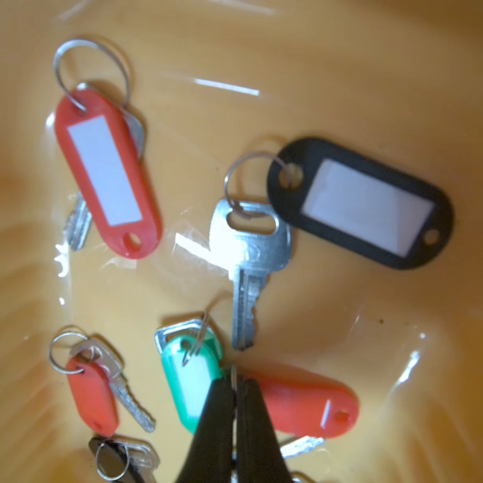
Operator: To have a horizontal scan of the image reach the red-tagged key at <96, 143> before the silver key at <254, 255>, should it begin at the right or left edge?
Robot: left
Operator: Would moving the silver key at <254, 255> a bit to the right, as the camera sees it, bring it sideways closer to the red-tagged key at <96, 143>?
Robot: no
